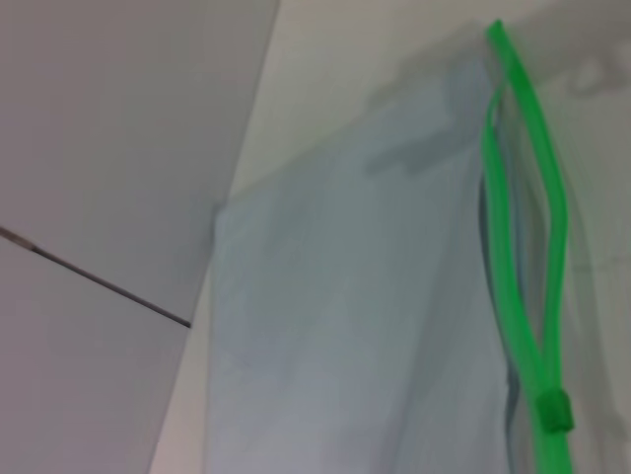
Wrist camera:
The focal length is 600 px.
<question>How far does the small slider lie from the point of view of this shot in centimeters? Answer in JSON.</question>
<answer>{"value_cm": 21.8}</answer>
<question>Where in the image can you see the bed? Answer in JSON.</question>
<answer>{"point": null}</answer>
<question>depth check: the spot at (195, 227) vs the bag at (345, 327), which is farther
Answer in JSON.</question>
<answer>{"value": "spot at (195, 227)"}</answer>
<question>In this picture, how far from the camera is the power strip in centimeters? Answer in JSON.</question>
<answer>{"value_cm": null}</answer>
